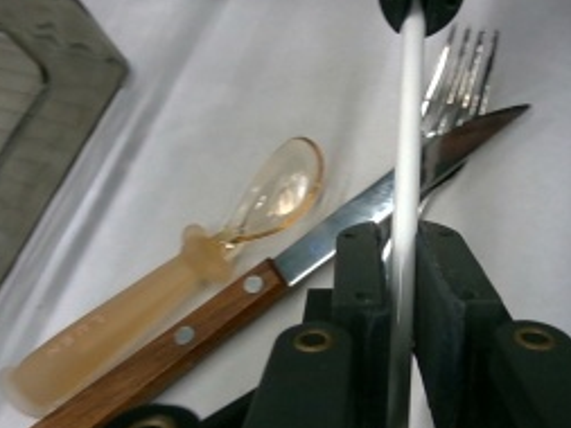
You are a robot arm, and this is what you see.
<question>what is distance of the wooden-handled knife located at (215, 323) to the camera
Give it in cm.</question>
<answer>Roughly 16.3 cm.</answer>
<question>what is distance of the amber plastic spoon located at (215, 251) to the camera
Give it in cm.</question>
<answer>Roughly 17.6 cm.</answer>
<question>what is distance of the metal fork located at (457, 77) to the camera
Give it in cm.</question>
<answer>Roughly 18.9 cm.</answer>
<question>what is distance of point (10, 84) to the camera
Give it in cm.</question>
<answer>Roughly 18.4 cm.</answer>
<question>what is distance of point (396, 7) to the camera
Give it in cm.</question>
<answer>Roughly 13.0 cm.</answer>
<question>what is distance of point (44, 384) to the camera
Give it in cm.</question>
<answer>Roughly 16.8 cm.</answer>
